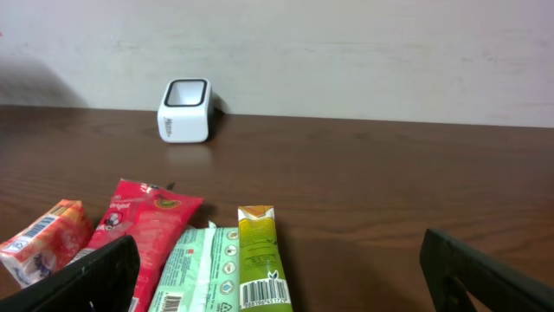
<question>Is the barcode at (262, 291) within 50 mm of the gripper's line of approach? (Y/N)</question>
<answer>N</answer>
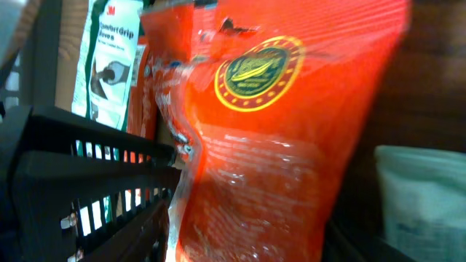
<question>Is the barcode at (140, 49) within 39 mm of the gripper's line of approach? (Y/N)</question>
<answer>N</answer>
